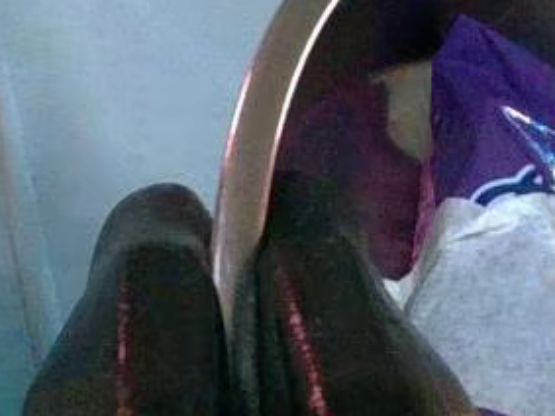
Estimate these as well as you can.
[INFO] the surface at <536, 112> depth estimate (cm): 14.1
[INFO] the surface at <508, 175> observed depth (cm): 13.2
[INFO] lens-to-surface at <110, 244> distance (cm): 7.5
[INFO] straight-line distance the surface at <187, 365> to the surface at <401, 244> (cm): 8.1
[INFO] the surface at <259, 122>-the surface at <401, 244> closer to camera: surface at <259, 122>
[INFO] the surface at <416, 393> distance from viewpoint (cm): 6.4
